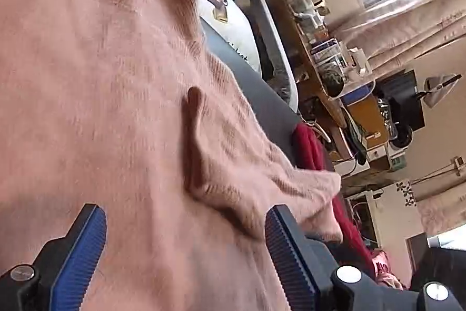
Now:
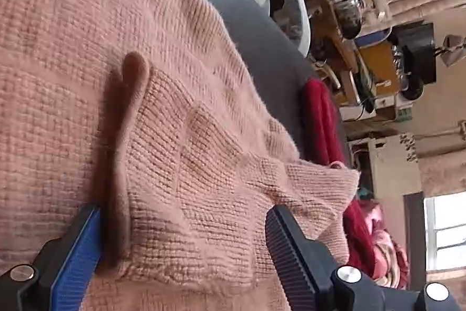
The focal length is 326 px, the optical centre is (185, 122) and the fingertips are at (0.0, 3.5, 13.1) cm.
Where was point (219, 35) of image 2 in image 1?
[232, 83]
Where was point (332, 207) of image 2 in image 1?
[323, 199]
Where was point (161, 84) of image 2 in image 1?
[209, 106]
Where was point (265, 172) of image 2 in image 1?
[267, 179]
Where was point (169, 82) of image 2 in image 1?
[213, 106]
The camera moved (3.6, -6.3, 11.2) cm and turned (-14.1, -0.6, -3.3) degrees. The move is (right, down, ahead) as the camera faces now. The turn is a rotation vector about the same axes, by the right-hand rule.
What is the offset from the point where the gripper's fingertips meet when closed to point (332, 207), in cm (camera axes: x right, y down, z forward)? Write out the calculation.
Same point in image 1: (323, 199)
Lens distortion: significant, but it mostly cancels in the depth
With the camera's turn undone = (323, 199) rotated by (14.1, 0.6, 3.3) degrees = (321, 125)
Shift in y = 125 − 207 = -82 px
Pixels from centre = 125 − 122 = 3 px
Depth = (focal length × move down − pixels from centre × move ahead) / shift = (326 × (-6.3) − 3 × 11.2) / (-82) = (-2053.8 − 33.6) / (-82) = -2087.4 / (-82) = 25.5 cm
Right of the camera ≈ 12.8 cm
Down from the camera ≈ 7.4 cm
From the fingertips = (right, down, depth) − fingertips = (12.8, 7.4, 25.5) − (0.0, 3.5, 13.1) = (12.8, 3.9, 12.4) cm
Would the fingertips close on that exact spot? no
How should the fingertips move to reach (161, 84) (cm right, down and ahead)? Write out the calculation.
Same point in image 1: (209, 106)
Lens distortion: small
With the camera's turn undone = (209, 106) rotated by (14.1, 0.6, 3.3) degrees = (217, 24)
Shift in y = 24 − 84 = -60 px
Pixels from centre = 24 − 122 = -98 px
Depth = (focal length × move down − pixels from centre × move ahead) / shift = (326 × (-6.3) − (-98) × 11.2) / (-60) = (-2053.8 − (-1097.6)) / (-60) = -956.2 / (-60) = 15.9 cm
Right of the camera = (x − centre x) × depth / focal length = (161 − 185) × 15.9 / 326 = -1.2 cm
Down from the camera = (y − centre y) × depth / focal length = (84 − 122) × 15.9 / 326 = -1.9 cm
From the fingertips = (right, down, depth) − fingertips = (-1.2, -1.9, 15.9) − (0.0, 3.5, 13.1) = (-1.2, -5.4, 2.8) cm
Would the fingertips close on that exact spot? no
